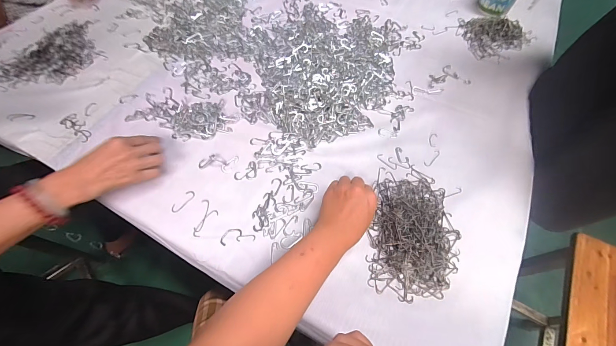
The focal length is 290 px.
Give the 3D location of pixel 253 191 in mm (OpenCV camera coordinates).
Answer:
(-94, 31, 492)

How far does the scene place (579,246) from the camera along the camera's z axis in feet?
2.02

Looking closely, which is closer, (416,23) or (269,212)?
(269,212)

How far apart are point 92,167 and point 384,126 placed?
0.49 meters

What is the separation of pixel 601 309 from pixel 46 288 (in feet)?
3.73

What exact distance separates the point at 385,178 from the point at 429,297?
19.5cm

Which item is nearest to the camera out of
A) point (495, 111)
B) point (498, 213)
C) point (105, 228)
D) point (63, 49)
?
point (498, 213)

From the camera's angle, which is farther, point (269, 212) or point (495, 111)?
point (495, 111)

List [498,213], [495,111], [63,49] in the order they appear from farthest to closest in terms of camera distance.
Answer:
[63,49] > [495,111] > [498,213]

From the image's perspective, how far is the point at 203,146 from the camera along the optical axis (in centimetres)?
53.8

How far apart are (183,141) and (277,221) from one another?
0.799 ft

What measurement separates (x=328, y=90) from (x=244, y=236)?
312 millimetres

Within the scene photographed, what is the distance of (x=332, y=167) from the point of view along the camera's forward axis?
51.4 cm

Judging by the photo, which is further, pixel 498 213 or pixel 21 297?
pixel 21 297

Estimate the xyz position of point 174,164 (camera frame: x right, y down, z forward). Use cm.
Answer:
(-24.2, -1.6, 52.2)

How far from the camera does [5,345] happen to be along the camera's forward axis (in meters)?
0.56

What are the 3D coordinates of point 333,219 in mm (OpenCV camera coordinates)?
(35, 62, 387)

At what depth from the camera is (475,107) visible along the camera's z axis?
589 mm

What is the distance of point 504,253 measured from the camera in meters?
0.44

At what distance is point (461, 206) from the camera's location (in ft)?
1.55

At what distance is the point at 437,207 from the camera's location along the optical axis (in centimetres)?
47.2

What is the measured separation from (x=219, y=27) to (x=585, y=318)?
993 mm

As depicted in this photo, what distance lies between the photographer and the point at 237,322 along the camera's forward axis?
0.884 feet
